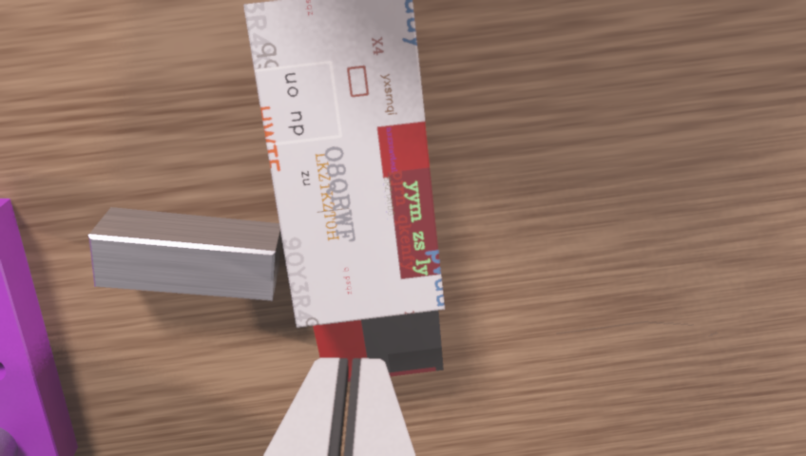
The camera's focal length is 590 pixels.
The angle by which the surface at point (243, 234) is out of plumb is 0°.
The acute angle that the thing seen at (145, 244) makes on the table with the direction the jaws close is 8°.
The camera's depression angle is 61°.
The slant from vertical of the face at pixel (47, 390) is 0°.
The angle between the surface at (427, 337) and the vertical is 90°.
